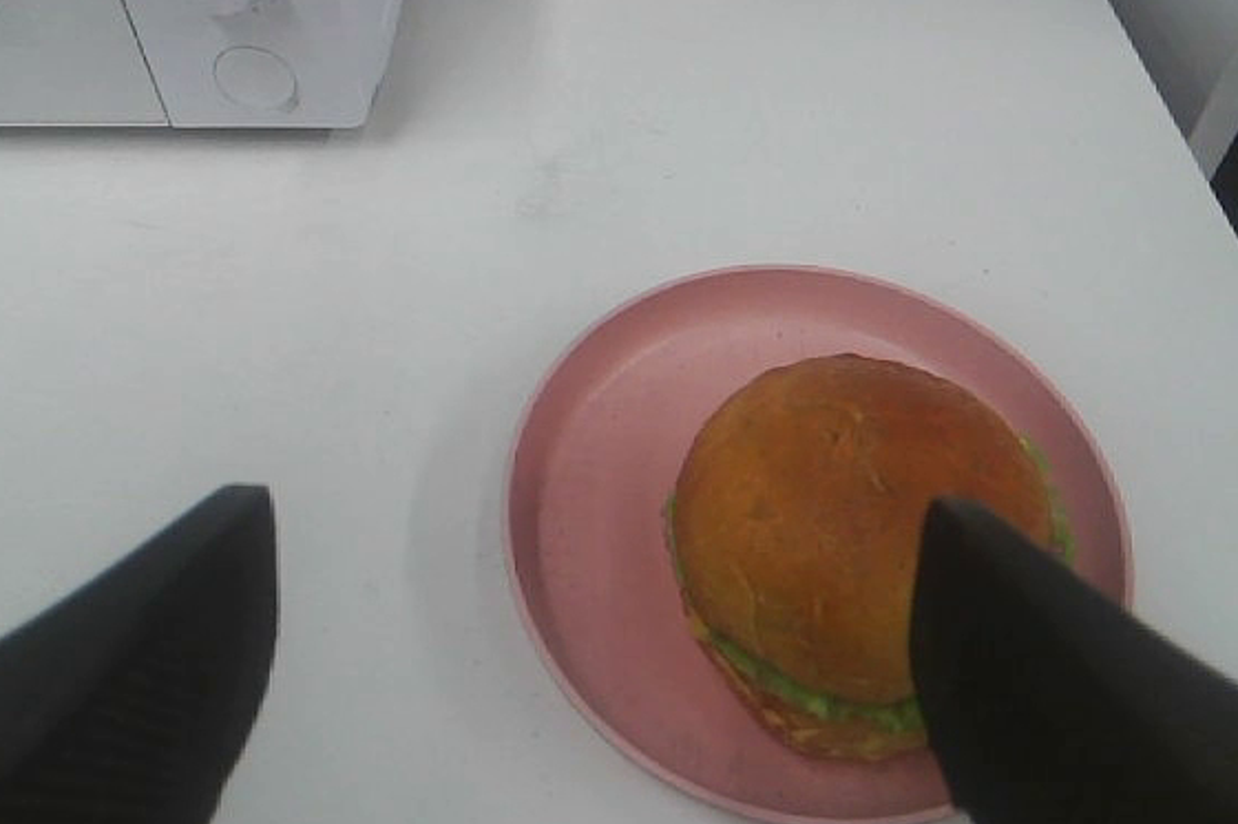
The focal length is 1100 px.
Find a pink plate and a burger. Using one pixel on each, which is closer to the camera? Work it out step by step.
Pink plate: at (606, 458), depth ≈ 40.6 cm
Burger: at (861, 533), depth ≈ 28.6 cm
Comparison: 28.6 < 40.6
Closer: burger
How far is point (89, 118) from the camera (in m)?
0.521
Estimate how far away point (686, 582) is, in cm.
32.4
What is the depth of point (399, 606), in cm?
37.5
